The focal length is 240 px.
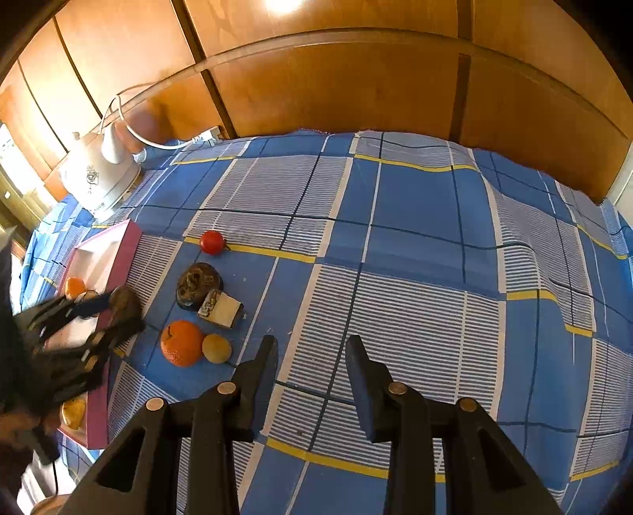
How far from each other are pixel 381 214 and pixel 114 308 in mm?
260

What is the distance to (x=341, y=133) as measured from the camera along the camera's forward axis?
0.316 meters

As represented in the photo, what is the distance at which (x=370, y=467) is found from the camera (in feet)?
0.416

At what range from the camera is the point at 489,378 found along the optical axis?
0.458 feet

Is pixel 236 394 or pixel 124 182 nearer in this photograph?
pixel 236 394

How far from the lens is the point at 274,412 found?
159 millimetres

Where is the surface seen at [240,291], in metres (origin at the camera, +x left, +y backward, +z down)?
(0.065, -0.216, 0.014)

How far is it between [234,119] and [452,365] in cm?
47.3

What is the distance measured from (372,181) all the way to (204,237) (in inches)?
7.53

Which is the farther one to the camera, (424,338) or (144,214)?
(144,214)

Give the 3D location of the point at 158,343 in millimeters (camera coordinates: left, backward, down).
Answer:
(152, -202, 66)

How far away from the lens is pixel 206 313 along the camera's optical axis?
0.572ft

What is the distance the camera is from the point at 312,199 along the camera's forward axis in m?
0.253

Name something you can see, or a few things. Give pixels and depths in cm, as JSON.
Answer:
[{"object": "blue checked cloth", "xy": [415, 222], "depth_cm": 21.8}]

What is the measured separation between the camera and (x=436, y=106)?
9.75 inches

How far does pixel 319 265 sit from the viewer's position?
0.701 feet

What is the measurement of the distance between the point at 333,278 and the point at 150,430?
0.175 metres

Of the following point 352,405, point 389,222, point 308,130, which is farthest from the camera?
point 308,130
